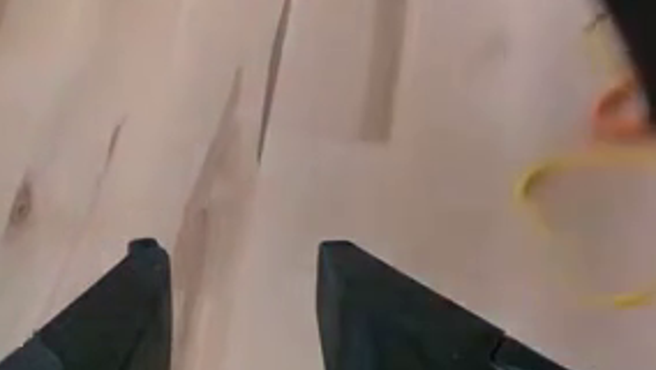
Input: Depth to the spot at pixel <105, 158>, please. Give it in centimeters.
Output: Relative to the camera, the spot at pixel <105, 158> sits at a depth of 26.8 cm.
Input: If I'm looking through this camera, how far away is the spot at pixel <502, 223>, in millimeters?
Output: The spot at pixel <502, 223> is at a depth of 259 mm.
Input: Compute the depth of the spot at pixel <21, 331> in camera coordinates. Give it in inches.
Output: The spot at pixel <21, 331> lies at roughly 9.5 in from the camera.
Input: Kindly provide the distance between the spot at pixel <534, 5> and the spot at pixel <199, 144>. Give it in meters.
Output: Measured point to point, the spot at pixel <534, 5> and the spot at pixel <199, 144> are 0.134 m apart.
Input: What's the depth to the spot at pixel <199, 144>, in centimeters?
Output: The spot at pixel <199, 144> sits 27.0 cm from the camera.
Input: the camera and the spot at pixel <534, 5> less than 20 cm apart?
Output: nope
